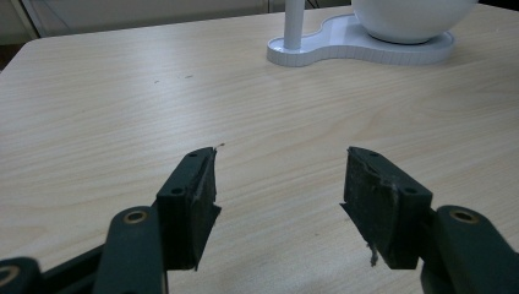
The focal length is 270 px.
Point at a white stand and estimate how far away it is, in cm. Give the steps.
Location: (340, 41)
Endpoints: (286, 31), (430, 63)
Size in pixels = sqrt((430 - 286)**2 + (63 - 31)**2) = 148 px
Physical size ~ 17.0 cm
Depth = focal length * physical size / size in pixels = 270 * 17.0 / 148 = 31.0 cm
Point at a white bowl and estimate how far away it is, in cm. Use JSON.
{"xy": [403, 21], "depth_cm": 28.3}
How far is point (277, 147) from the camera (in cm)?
19.1
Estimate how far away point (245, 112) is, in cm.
22.6
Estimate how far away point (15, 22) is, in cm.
103.1
